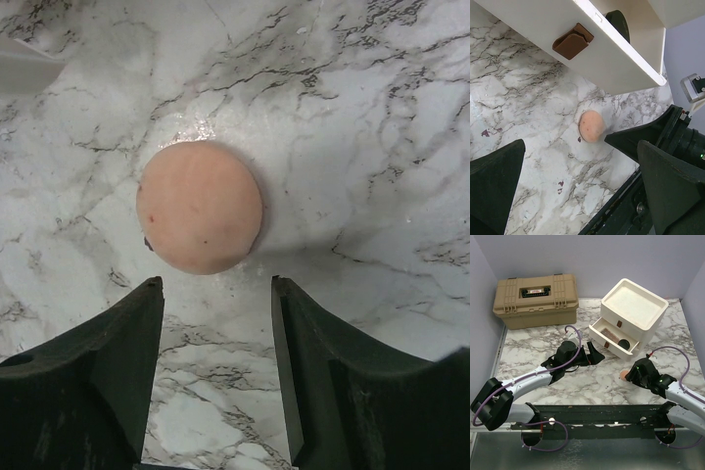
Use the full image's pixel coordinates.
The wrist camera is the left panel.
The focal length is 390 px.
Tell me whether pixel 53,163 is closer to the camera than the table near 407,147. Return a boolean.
False
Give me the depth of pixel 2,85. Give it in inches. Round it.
4 inches
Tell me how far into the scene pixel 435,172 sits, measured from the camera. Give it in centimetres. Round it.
14 centimetres
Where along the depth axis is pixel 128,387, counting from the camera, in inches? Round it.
4 inches
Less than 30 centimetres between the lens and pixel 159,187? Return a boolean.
True
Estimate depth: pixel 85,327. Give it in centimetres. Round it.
10 centimetres
